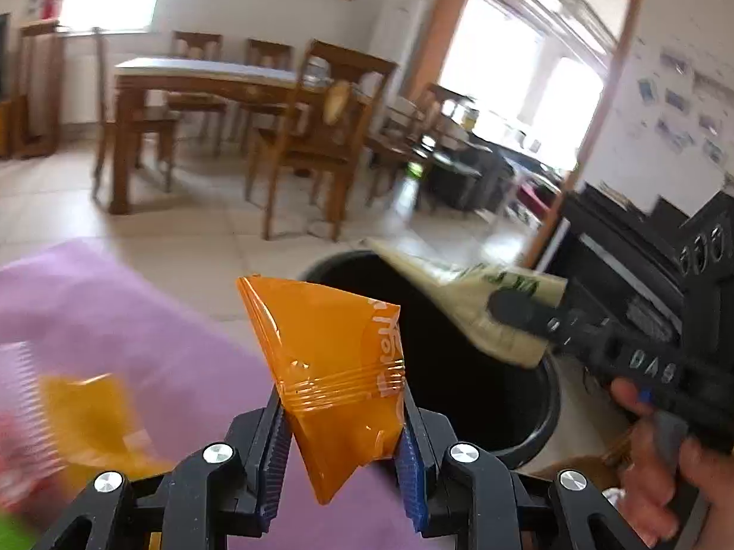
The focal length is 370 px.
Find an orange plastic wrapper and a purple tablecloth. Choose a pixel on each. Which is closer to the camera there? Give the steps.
Orange plastic wrapper: pixel (334, 364), depth ≈ 10.0 cm
Purple tablecloth: pixel (108, 305), depth ≈ 24.5 cm
Compare the depths: 10.0 < 24.5
Closer to the camera: orange plastic wrapper
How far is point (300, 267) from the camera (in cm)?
164.9
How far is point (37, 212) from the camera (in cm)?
143.1
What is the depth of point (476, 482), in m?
0.07
